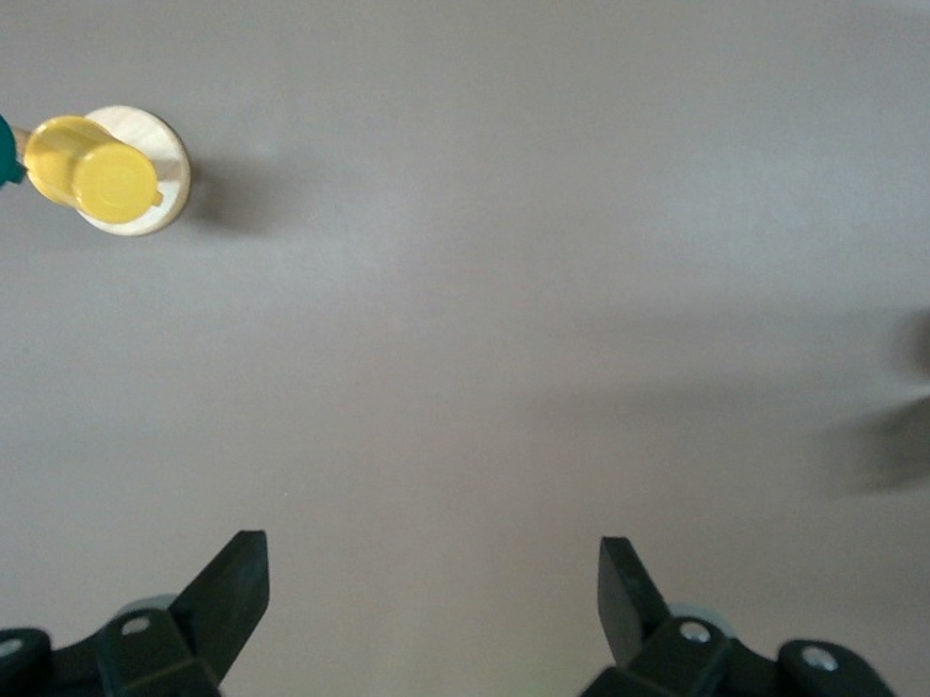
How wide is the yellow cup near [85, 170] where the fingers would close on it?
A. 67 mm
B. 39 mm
A.
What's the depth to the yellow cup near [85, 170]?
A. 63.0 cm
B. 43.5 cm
B.
